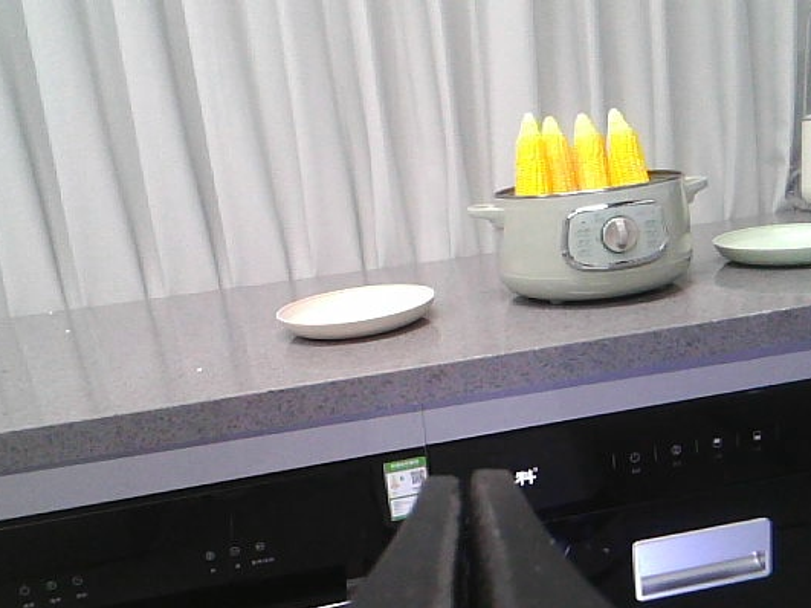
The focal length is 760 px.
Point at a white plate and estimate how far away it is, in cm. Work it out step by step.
Pixel: (348, 304)
Edges: (286, 325), (433, 297)
Apparent span = √((433 − 286)² + (325 − 297)²) = 150 px
True span ≈ 18.6 cm
Distance = focal length × true span / apparent span = 760 × 18.6 / 150 = 94.2 cm
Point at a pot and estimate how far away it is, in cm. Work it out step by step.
Pixel: (607, 243)
Edges: (500, 250), (690, 227)
Apparent span = √((690 − 500)² + (250 − 227)²) = 191 px
True span ≈ 22.6 cm
Distance = focal length × true span / apparent span = 760 × 22.6 / 191 = 89.9 cm
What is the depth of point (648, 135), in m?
1.369
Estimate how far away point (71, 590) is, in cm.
74.8
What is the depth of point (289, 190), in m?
1.312
